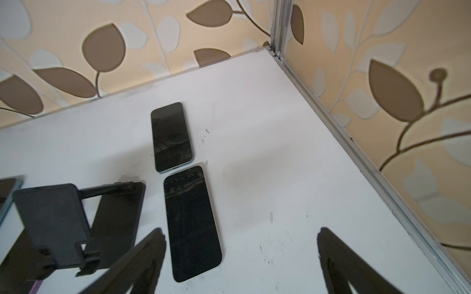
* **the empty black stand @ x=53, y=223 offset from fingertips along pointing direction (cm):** 6.0
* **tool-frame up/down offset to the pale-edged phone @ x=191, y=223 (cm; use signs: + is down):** 13.2
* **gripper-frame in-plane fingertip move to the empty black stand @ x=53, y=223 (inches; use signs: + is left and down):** [8.0, 2.6]
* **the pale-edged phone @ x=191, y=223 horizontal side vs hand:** left
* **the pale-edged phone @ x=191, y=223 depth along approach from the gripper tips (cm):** 11.5
